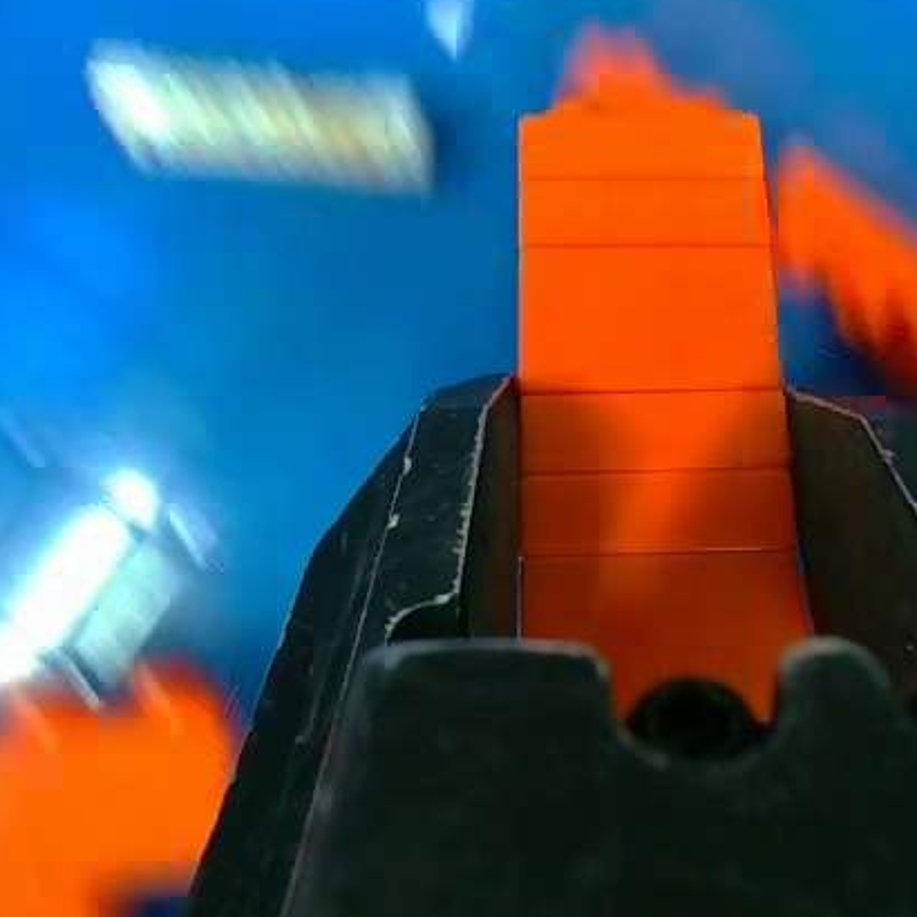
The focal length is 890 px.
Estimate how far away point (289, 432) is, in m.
0.13
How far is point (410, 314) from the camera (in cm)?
12.9
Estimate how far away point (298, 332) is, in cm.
13.5
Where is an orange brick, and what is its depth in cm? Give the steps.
Location: (649, 338)
Edges: (522, 318), (774, 318)
Apparent size = 774 - 522 = 252 px
Physical size ≈ 3.1 cm
Distance from the camera = focal length * physical size / apparent size = 890 * 3.1 / 252 = 10.9 cm
